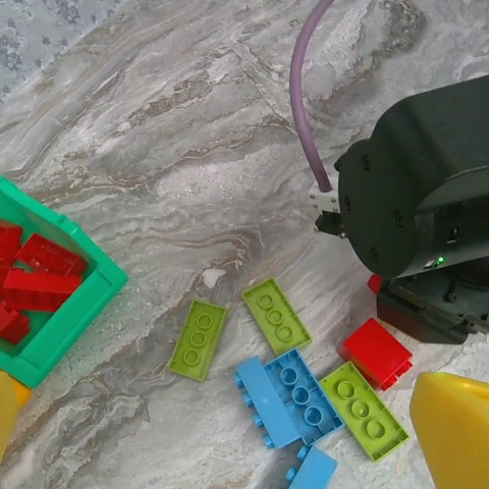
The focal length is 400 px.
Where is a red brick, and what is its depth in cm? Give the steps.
Position in the image: (376, 351)
Endpoints: (354, 332), (400, 377)
Size in pixels = √((400 - 354)² + (377 - 332)²) = 64 px
Actual size ≈ 4.4 cm
Distance = focal length × actual size / size in pixels = 400 × 4.4 / 64 = 27.5 cm
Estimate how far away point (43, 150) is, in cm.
49.5
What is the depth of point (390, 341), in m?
0.291
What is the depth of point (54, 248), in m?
0.391
